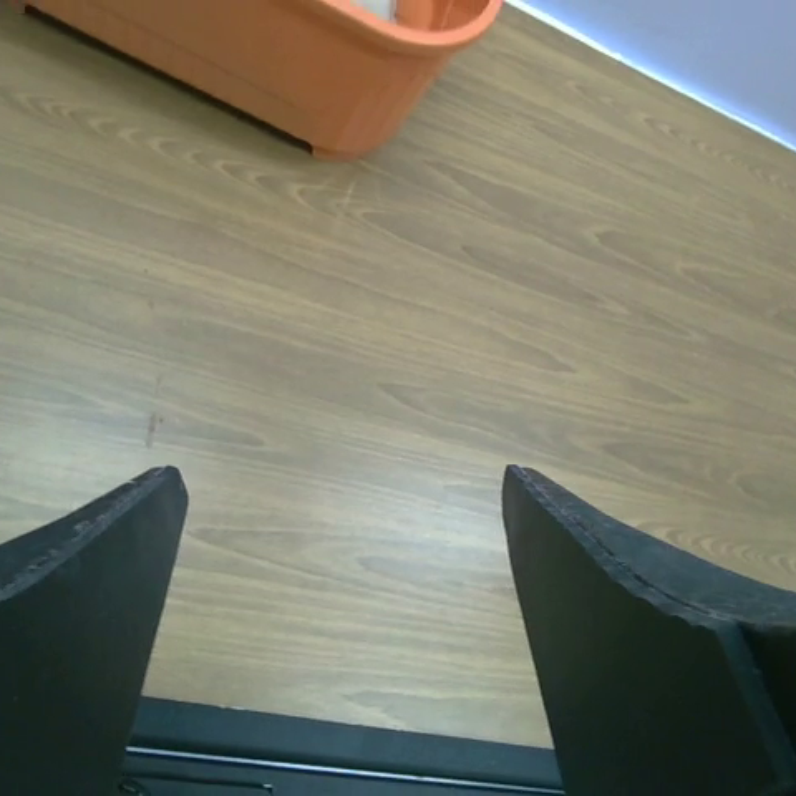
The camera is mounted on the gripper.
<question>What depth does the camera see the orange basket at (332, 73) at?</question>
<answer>43.8 centimeters.</answer>
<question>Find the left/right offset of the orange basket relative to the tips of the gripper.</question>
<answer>Left: 1.7 centimeters.</answer>
